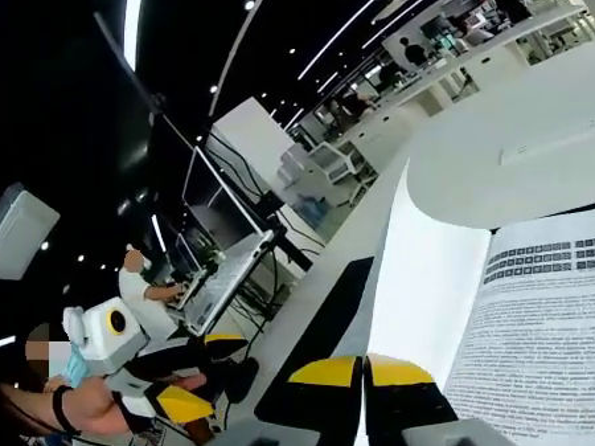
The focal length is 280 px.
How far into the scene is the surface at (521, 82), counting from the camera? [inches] 20.1 in
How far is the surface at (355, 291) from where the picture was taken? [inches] 16.1 in
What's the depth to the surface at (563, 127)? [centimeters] 25.7 cm
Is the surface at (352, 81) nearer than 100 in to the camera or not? No
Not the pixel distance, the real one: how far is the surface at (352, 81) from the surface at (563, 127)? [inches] 212.2 in
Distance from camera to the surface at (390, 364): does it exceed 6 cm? Yes
